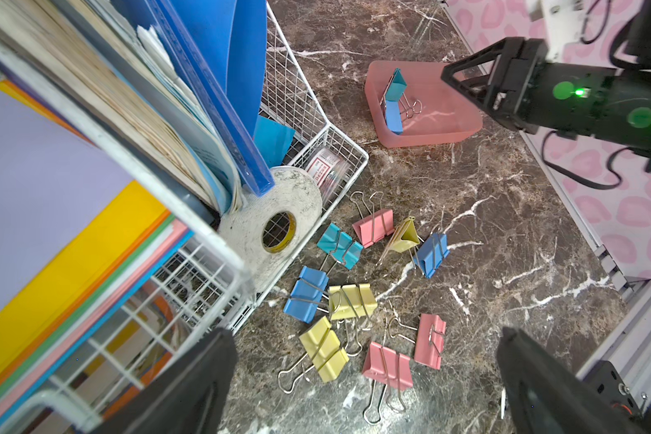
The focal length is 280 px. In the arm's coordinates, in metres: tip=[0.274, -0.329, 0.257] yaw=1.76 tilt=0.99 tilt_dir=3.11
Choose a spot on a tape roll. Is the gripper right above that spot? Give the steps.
Tape roll: pixel (257, 232)
Spot straight below the gripper: (295, 342)
Offset right in the image ≈ -0.052 m
Offset up in the image ≈ 0.084 m
Image right, in the arm's axes = (cos(yaw), sin(yaw)) = (cos(1.76), sin(1.76)) = (-0.188, 0.982)
Image up, in the arm's axes = (-sin(yaw), cos(yaw)) = (-0.982, -0.188)
Move = offset right · image right + offset up · image up = -0.052 · (-0.188, 0.982) + 0.084 · (-0.982, -0.188) = (-0.073, -0.067) m
New position = tip + move = (0.274, -0.329) + (-0.073, -0.067) = (0.201, -0.396) m
Length of the move = √((-0.073)² + (-0.067)²) = 0.099 m
Lined up (within 0.02 m)? 0.099 ≥ 0.02, so no
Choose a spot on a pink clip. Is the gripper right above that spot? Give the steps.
Pink clip: pixel (382, 358)
Spot straight below the gripper: (295, 342)
Offset right in the image ≈ 0.094 m
Offset up in the image ≈ -0.016 m
Image right, in the arm's axes = (cos(yaw), sin(yaw)) = (cos(1.76), sin(1.76)) = (-0.188, 0.982)
Image up, in the arm's axes = (-sin(yaw), cos(yaw)) = (-0.982, -0.188)
Move = offset right · image right + offset up · image up = 0.094 · (-0.188, 0.982) + (-0.016) · (-0.982, -0.188) = (-0.002, 0.095) m
New position = tip + move = (0.274, -0.329) + (-0.002, 0.095) = (0.272, -0.234) m
Length of the move = √((-0.002)² + 0.095²) = 0.095 m
Lined up (within 0.02 m)? 0.095 ≥ 0.02, so no
